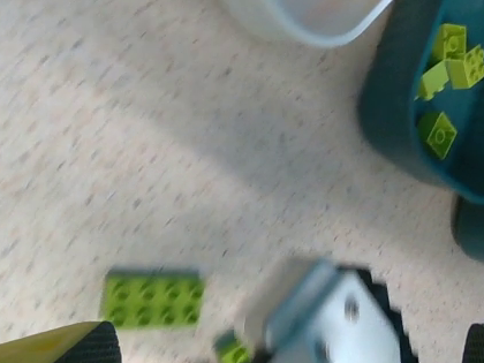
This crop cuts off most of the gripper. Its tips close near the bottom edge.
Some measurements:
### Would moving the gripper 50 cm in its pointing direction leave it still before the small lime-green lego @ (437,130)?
no

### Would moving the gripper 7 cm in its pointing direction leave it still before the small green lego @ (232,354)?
yes

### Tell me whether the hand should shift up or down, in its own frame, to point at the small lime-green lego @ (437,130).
down

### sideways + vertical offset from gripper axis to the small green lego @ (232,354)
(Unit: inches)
left by 1.6 in, then down by 7.2 in

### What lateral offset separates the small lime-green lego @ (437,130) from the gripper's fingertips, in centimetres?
right by 13.0 cm

